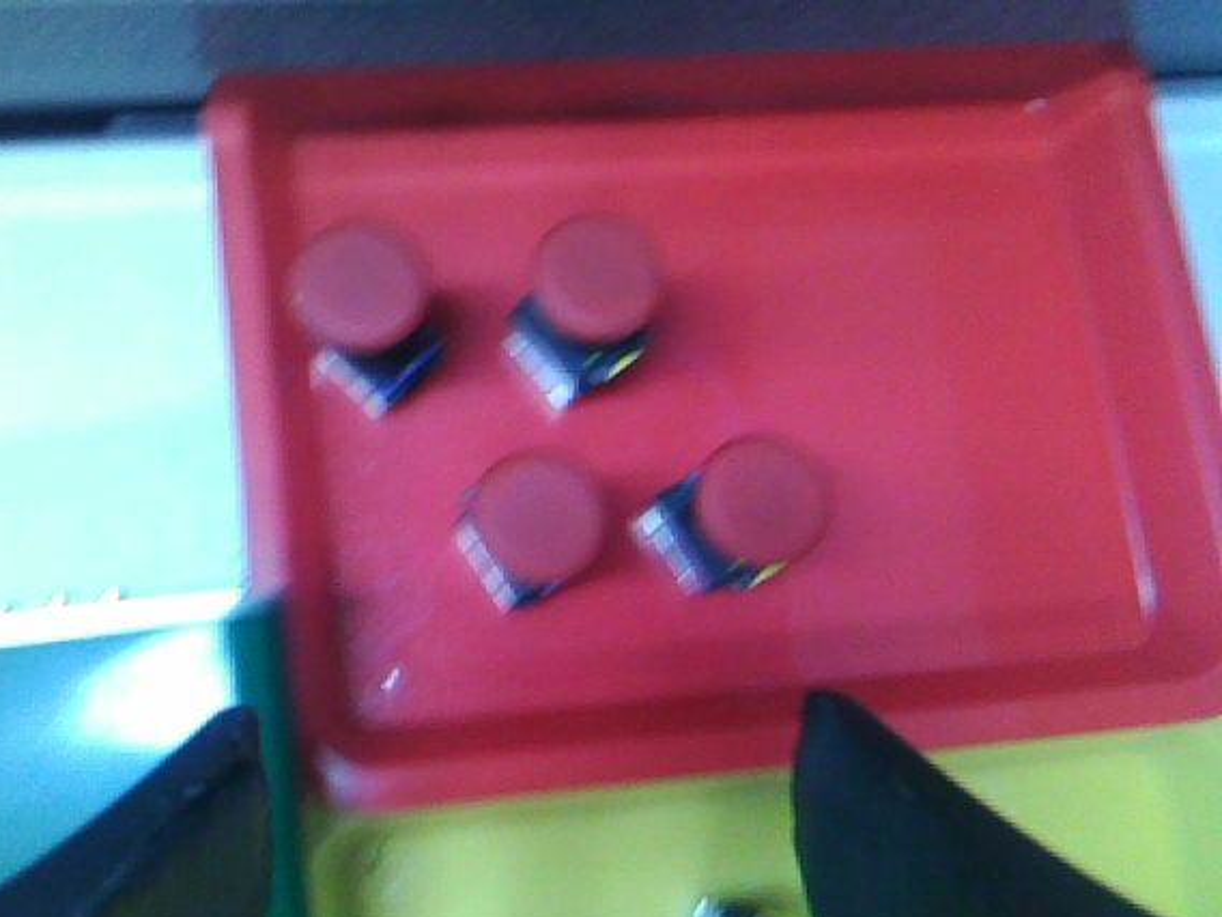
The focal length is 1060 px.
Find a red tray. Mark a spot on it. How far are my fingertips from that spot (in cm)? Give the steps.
Where the fingertips would meet: pixel (554, 782), depth ≈ 11.7 cm
Red tray: pixel (917, 248), depth ≈ 39.6 cm
Forward = object depth − fingertip depth = 39.6 − 11.7 = 27.9 cm
Right of the fingertips ≈ 14.2 cm
Down from the fingertips ≈ -12.2 cm
Straight-line distance = √(forward² + right² + down²) = √(27.9² + 14.2² + (-12.2)²) = 33.6 cm
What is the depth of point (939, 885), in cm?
8.0
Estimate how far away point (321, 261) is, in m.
0.29
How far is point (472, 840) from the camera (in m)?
0.34
